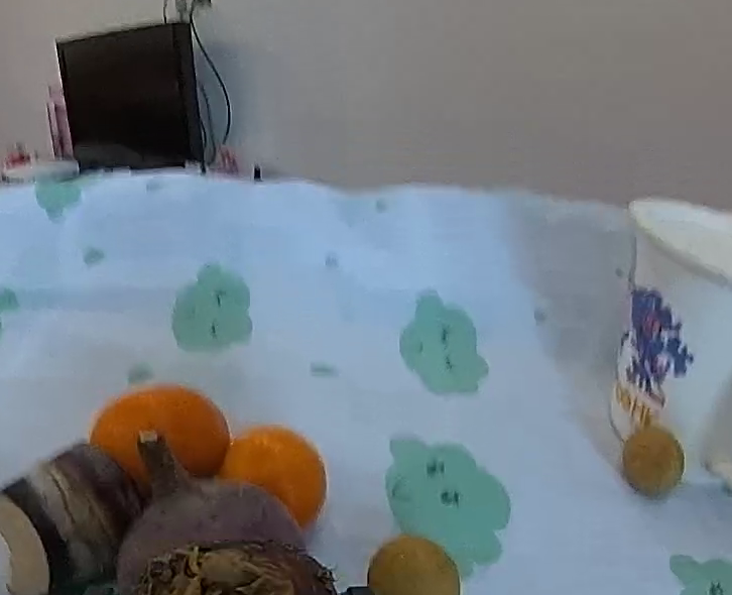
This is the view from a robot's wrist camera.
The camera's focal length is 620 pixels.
Query: Now find how far pixel (x=330, y=423) is from pixel (x=462, y=445). Report lengths in cm. Roughly is fine.
Result: 6 cm
Query: What is the depth separation between pixel (x=700, y=112) and pixel (x=176, y=13), the farther of the two? Report lengths in cm. Roughly is fine.
Result: 74 cm
Query: Which is the more distant of pixel (x=75, y=299) and pixel (x=522, y=118)?
Result: pixel (x=522, y=118)
